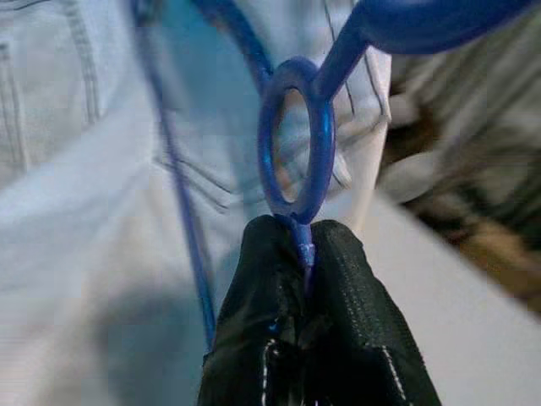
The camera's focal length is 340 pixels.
[request] How far into the scene is point (308,62), counting from the camera?
(a) 23.5 cm (b) 16.3 cm (c) 7.9 cm (d) 11.3 cm
[reply] c
[request] For this image, is point (333,288) less than 16 cm away from the camera?
(a) Yes (b) No
[reply] a
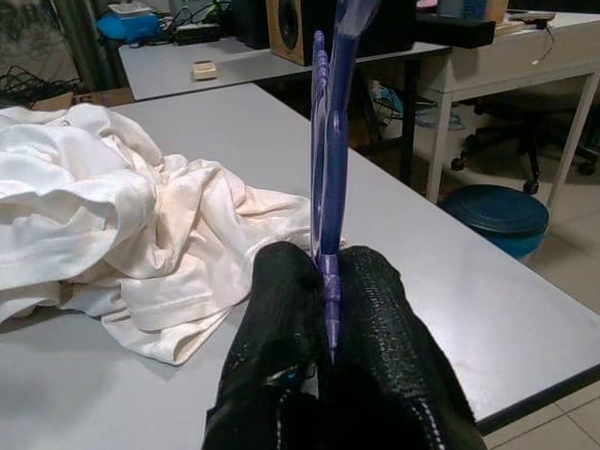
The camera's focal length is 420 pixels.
[request] How far into the scene is point (222,292), counting from the camera?
(a) 26.5 cm (b) 12.9 cm
[reply] a
[request] For this image, is point (17,429) less than 50 cm away from the camera?
(a) No (b) Yes
[reply] b
